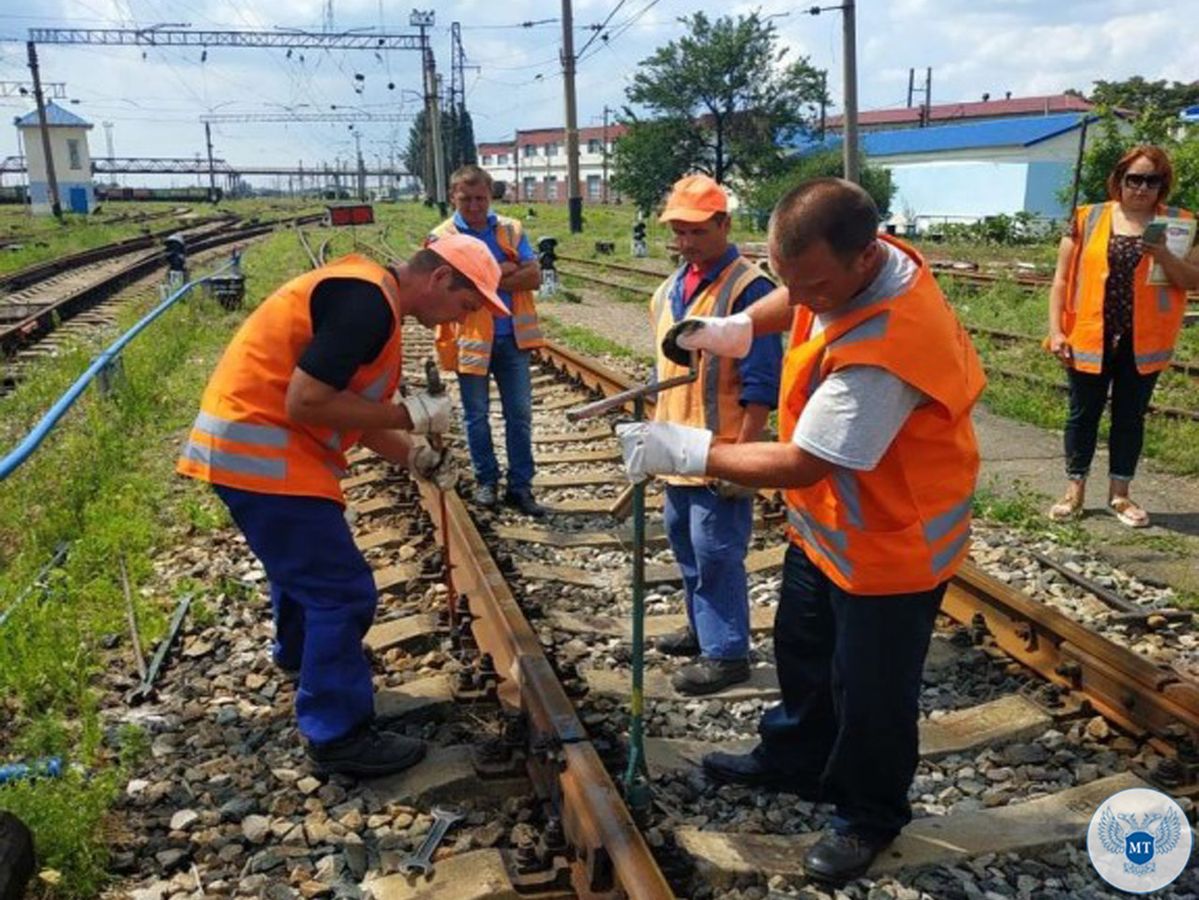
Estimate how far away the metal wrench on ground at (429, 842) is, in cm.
305.5
